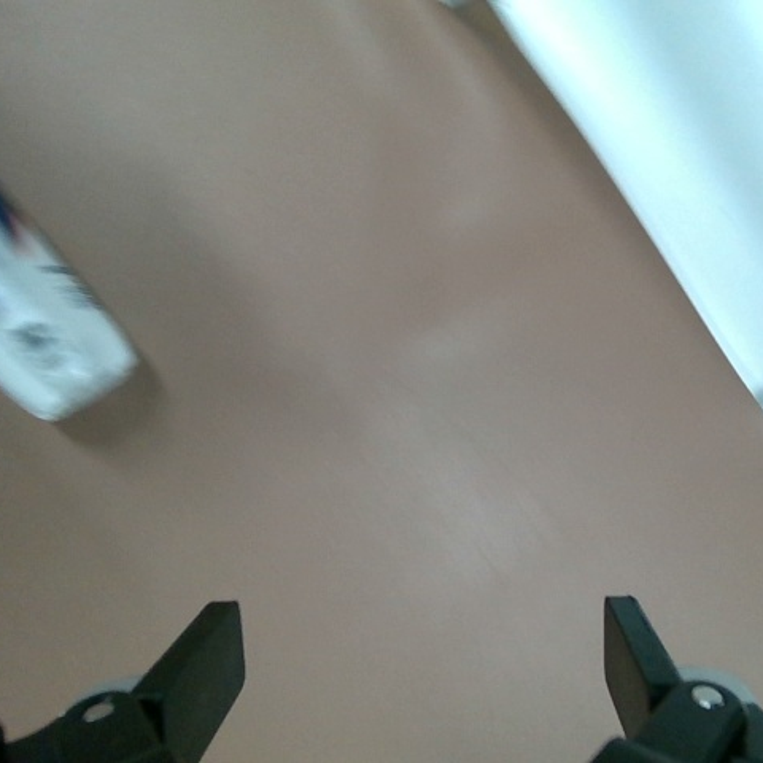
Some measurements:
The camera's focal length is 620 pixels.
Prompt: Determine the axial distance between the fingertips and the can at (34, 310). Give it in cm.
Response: About 24.5 centimeters

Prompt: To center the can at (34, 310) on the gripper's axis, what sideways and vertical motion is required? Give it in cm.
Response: Left by 26.6 centimeters and up by 8.0 centimeters

